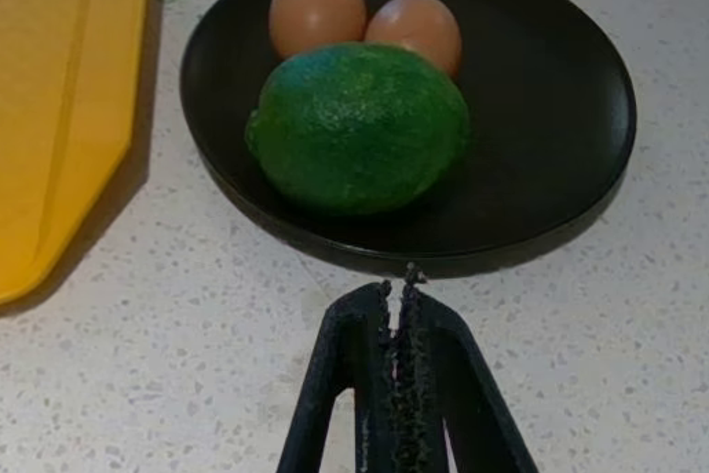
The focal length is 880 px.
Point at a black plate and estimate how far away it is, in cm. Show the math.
Location: (543, 82)
Edges: (182, 104), (635, 104)
Apparent size = 635 - 182 = 453 px
True size ≈ 19.9 cm
Depth = focal length × true size / apparent size = 880 × 19.9 / 453 = 38.7 cm
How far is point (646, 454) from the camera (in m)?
0.32
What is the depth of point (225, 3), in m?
0.42
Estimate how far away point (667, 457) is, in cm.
32.3
